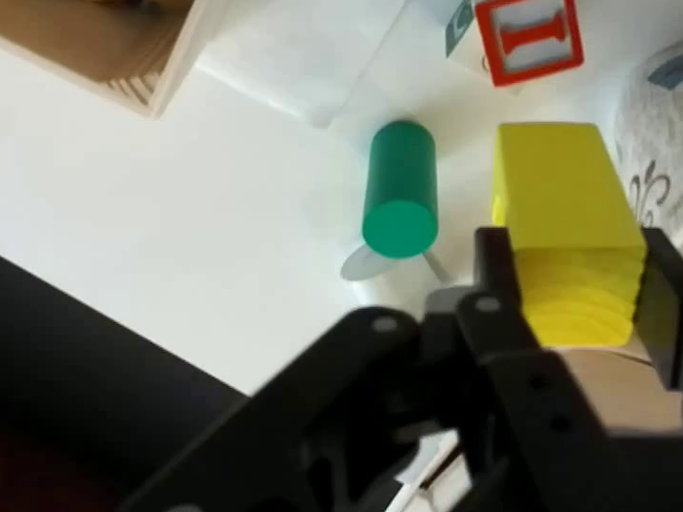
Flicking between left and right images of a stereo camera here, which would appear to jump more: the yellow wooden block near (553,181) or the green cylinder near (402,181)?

The yellow wooden block.

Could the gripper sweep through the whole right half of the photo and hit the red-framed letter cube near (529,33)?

Yes.

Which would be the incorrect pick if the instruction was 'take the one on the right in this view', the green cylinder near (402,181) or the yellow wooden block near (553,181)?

The green cylinder.

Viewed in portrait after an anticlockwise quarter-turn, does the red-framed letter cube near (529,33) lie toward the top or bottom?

Top.

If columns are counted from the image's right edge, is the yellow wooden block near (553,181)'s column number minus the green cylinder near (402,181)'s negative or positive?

Negative.

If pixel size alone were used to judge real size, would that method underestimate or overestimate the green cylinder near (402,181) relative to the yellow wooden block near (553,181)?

Underestimate.

